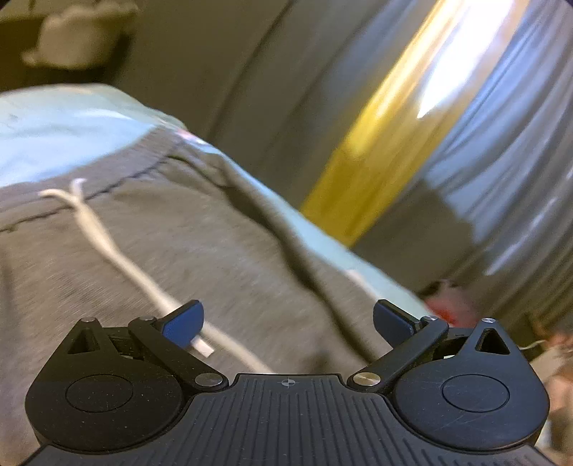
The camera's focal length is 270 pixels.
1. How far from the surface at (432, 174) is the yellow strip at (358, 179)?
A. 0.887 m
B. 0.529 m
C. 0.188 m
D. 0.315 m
D
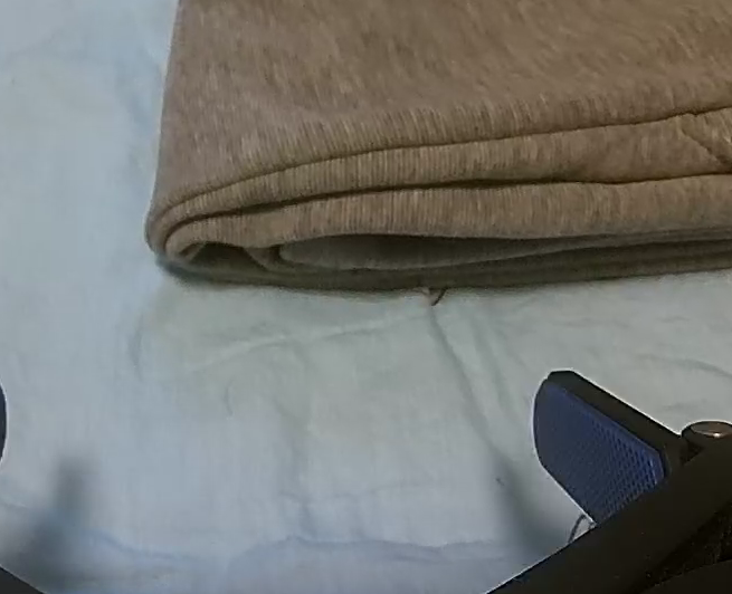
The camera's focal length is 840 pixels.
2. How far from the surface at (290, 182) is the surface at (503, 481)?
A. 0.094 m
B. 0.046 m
A
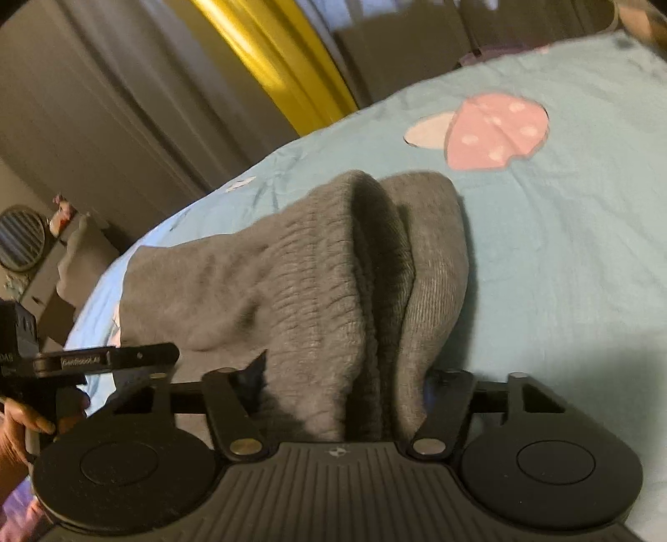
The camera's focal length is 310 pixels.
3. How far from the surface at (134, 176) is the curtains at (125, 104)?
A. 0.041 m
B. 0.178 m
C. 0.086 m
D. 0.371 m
D
